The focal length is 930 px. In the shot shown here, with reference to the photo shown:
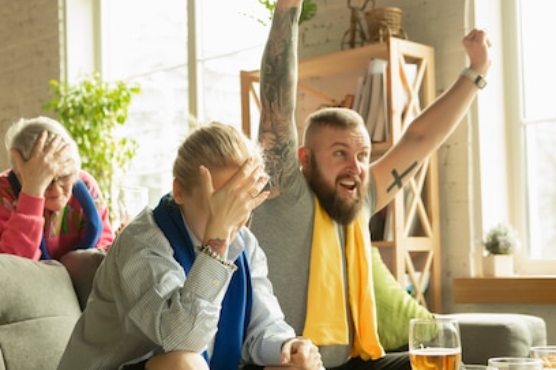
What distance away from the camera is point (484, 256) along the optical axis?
389 cm

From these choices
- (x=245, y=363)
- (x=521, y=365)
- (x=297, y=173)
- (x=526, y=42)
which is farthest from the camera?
(x=526, y=42)

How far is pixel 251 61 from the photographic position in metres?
5.21

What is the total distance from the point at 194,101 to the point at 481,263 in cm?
219

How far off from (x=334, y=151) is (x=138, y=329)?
0.99m

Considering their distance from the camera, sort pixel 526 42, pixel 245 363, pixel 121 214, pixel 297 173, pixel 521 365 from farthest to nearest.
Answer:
1. pixel 526 42
2. pixel 121 214
3. pixel 297 173
4. pixel 245 363
5. pixel 521 365

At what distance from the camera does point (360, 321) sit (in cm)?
255

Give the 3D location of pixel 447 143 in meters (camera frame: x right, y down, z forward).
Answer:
(0.73, -0.18, 4.07)

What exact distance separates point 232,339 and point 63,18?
4.47 m

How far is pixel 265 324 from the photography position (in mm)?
2050

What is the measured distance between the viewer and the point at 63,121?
17.8 feet

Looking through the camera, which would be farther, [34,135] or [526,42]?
[526,42]

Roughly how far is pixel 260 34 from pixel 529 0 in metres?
1.56

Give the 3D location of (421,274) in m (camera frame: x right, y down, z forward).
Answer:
(0.60, 0.38, 3.93)

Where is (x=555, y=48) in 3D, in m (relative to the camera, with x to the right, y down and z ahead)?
(1.18, -0.58, 4.05)

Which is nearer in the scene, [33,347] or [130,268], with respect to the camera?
[130,268]

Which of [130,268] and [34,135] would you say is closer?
[130,268]

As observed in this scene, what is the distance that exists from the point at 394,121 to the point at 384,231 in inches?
17.9

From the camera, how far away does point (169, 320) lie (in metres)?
1.71

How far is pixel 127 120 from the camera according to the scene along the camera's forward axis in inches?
226

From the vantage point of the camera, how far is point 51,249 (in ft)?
9.47

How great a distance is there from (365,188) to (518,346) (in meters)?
0.63

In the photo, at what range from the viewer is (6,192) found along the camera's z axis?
293 cm
